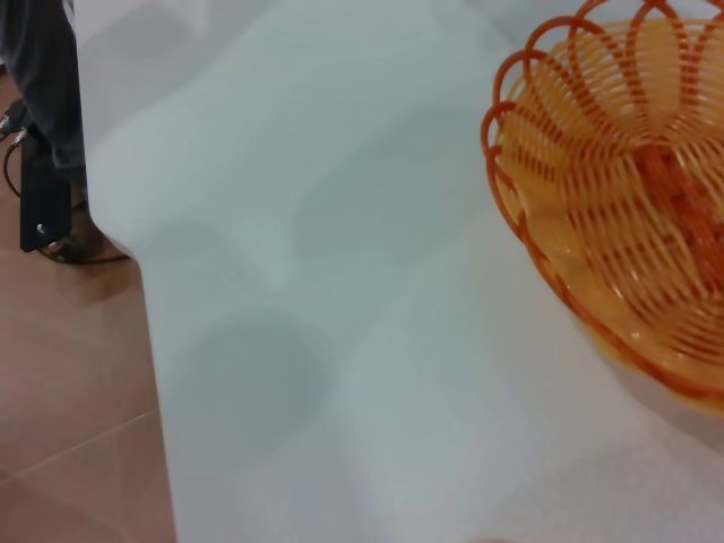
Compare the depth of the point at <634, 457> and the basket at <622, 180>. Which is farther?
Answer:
The basket at <622, 180>.
